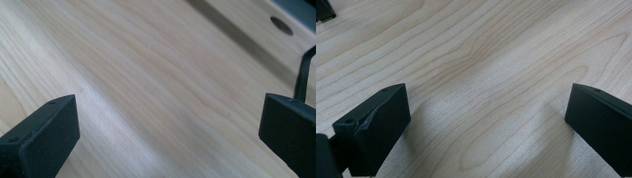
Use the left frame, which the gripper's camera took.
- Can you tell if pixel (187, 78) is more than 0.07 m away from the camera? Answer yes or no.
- Yes
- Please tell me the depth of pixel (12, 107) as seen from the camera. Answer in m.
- 0.093 m
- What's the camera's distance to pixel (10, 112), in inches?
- 3.6 in
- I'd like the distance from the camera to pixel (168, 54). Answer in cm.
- 15.8 cm
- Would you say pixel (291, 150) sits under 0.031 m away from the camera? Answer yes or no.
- No
